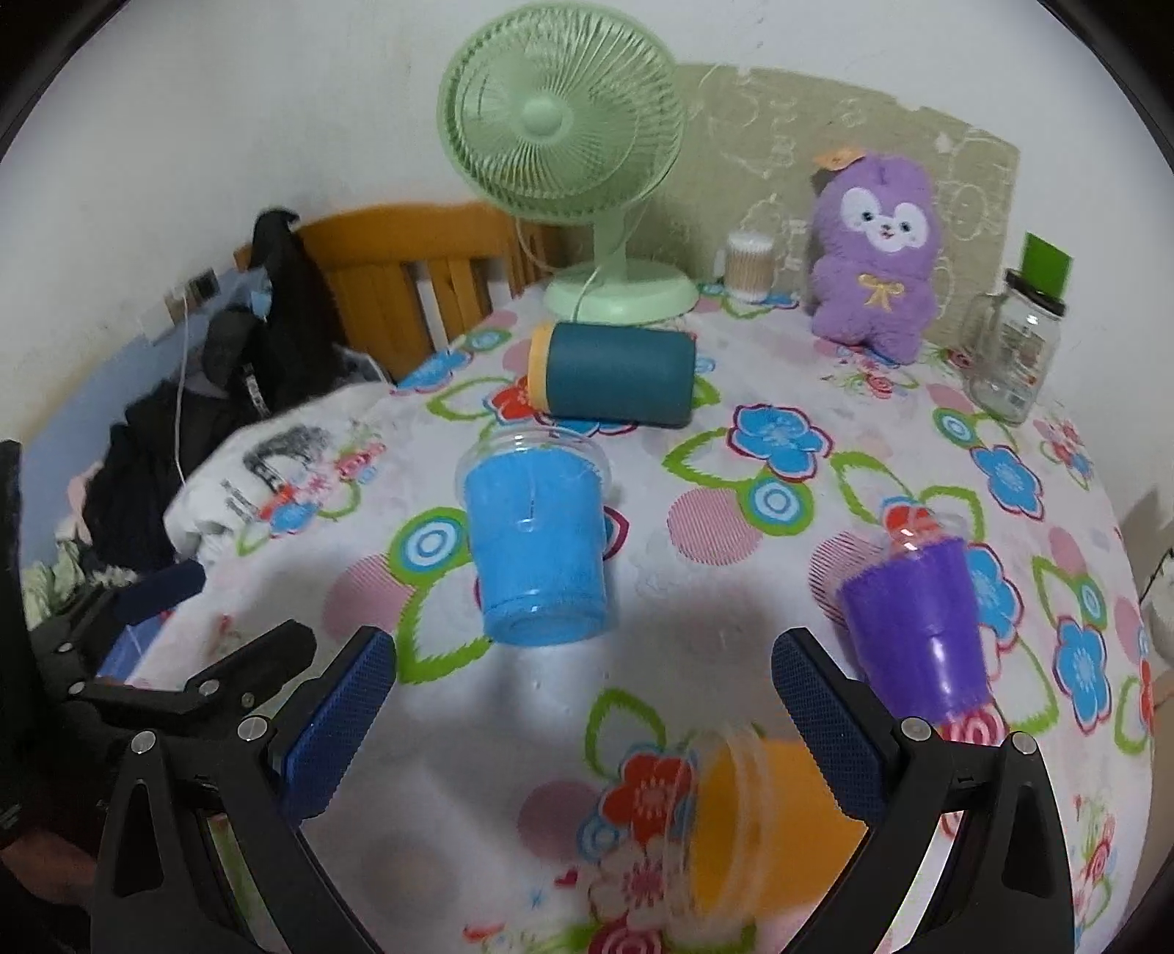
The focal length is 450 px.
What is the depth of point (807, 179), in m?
0.355
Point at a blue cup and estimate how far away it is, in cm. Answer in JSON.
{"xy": [534, 542], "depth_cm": 17.8}
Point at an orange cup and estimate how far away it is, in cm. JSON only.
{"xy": [770, 828], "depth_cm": 13.5}
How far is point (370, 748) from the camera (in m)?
0.170
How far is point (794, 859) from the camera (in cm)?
12.3
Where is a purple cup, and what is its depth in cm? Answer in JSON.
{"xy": [914, 618], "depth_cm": 13.6}
